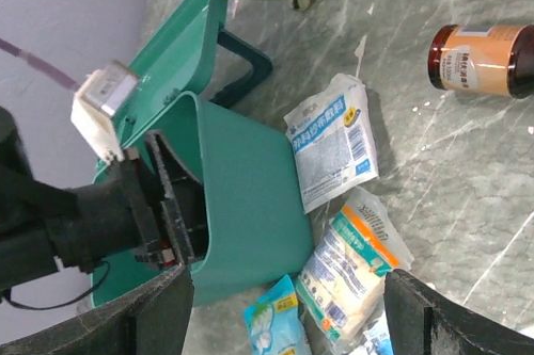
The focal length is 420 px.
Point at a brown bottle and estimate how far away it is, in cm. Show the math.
Position in the image: (520, 62)
Edges: (515, 27), (515, 97)
Span in pixels = 97 - 27 = 70 px
Physical span: about 4.2 cm
Distance = focal length * physical span / span in pixels = 420 * 4.2 / 70 = 25.2 cm
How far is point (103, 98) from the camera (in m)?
0.305
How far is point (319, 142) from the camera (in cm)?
38.8
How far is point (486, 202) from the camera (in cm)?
29.8
